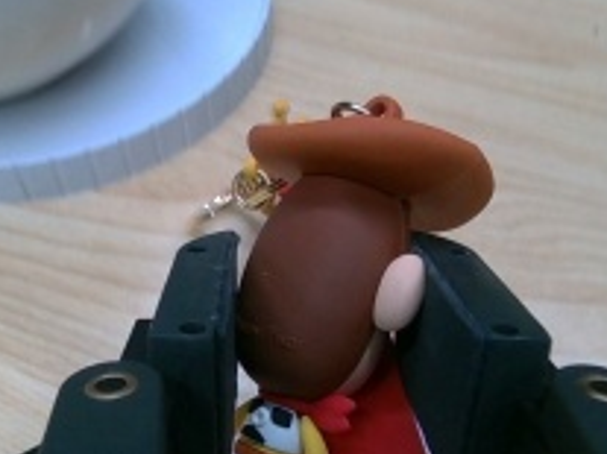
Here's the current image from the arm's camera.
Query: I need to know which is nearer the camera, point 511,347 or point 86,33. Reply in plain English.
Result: Point 511,347.
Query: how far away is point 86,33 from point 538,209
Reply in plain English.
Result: About 137 mm apart.
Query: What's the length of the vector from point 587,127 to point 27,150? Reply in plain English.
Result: The distance is about 175 mm.
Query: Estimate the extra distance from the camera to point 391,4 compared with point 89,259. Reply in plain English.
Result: Around 77 mm deeper.
